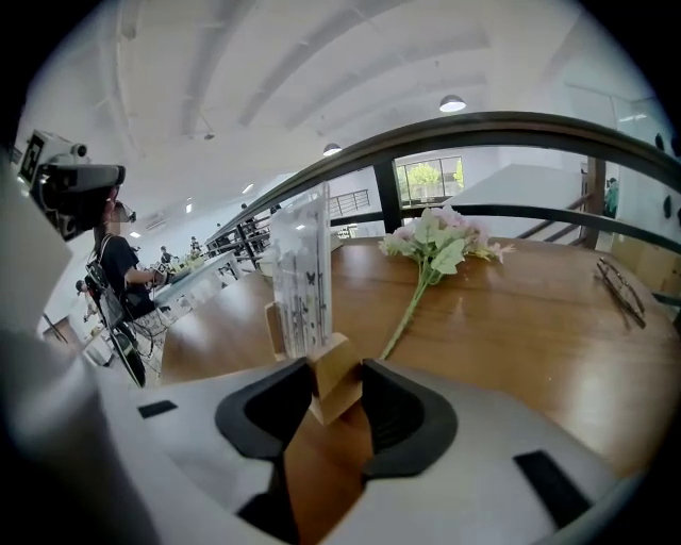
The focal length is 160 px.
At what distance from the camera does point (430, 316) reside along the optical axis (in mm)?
156

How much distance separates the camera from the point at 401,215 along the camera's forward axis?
462 millimetres

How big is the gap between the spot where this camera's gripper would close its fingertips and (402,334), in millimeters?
80

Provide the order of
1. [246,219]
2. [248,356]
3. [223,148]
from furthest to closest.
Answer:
1. [223,148]
2. [246,219]
3. [248,356]

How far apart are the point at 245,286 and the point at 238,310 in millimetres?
134

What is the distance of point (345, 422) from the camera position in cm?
8.9

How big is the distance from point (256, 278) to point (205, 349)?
26.2cm

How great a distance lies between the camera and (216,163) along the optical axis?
3316 mm

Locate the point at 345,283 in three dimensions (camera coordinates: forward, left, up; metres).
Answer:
(0.275, -0.008, -0.010)

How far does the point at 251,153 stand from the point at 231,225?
164.80 inches

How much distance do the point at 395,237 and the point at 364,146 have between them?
332 millimetres

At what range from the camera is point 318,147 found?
449.8 cm

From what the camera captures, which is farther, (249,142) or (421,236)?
(249,142)

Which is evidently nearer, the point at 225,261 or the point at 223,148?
the point at 225,261

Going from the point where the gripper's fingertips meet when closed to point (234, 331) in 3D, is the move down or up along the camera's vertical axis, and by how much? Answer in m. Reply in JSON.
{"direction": "down", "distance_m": 0.037}

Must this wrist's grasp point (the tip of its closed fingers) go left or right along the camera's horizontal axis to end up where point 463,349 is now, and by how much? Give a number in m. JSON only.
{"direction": "right", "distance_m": 0.112}

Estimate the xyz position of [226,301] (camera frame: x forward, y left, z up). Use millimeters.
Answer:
(357, 292, -61)

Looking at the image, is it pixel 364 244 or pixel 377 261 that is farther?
pixel 364 244

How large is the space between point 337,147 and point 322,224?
15.690 feet

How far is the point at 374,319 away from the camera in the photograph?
0.180m

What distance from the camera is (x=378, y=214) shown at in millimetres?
512

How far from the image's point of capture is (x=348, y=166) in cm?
46.2

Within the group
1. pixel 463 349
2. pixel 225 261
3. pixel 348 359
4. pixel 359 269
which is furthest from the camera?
pixel 225 261

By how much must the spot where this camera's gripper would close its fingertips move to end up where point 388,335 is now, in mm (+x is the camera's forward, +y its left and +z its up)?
(47, -56, -6)

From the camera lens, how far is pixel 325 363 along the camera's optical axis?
0.083m

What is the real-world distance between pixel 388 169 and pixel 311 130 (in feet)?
19.118

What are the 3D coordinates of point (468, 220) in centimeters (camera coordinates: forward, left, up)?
(21.7, -21.3, 9.4)
